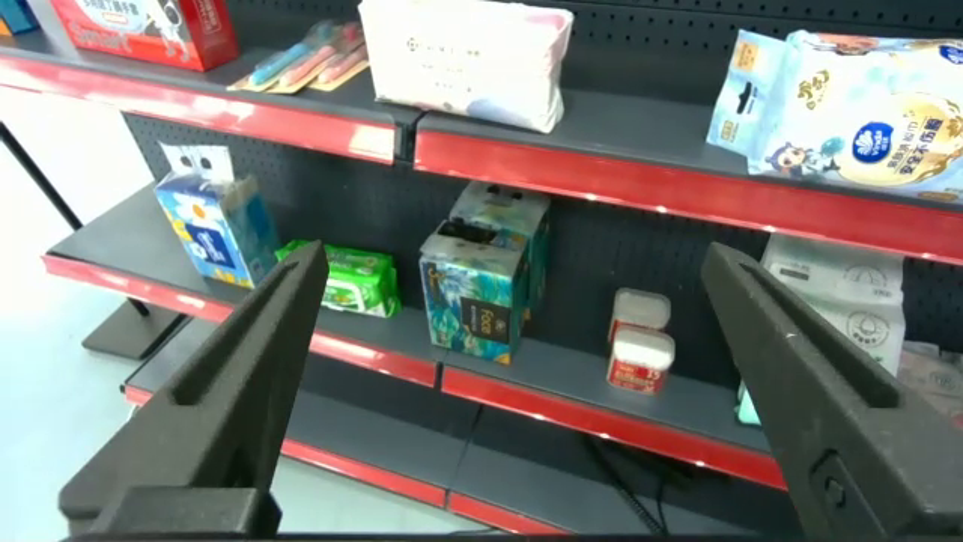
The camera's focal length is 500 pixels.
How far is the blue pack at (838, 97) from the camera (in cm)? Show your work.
Physical size ≈ 10.9 cm
Edges: (834, 183), (842, 37)
Size in the image = √((842 - 834)² + (183 - 37)²) = 146 px
Distance from the camera = focal length × physical size / size in the image = 500 × 10.9 / 146 = 37.3 cm
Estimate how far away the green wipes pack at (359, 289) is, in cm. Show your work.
Physical size ≈ 9.7 cm
Edges: (356, 313), (366, 252)
Size in the image = √((366 - 356)² + (313 - 252)²) = 62 px
Distance from the camera = focal length × physical size / size in the image = 500 × 9.7 / 62 = 78.2 cm
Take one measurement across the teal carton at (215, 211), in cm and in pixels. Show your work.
Physical size ≈ 14.9 cm
Edges: (177, 232), (258, 188)
Size in the image = √((258 - 177)² + (232 - 188)²) = 92 px
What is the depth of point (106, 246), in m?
0.90
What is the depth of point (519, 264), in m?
0.66
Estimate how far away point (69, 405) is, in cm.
114.4
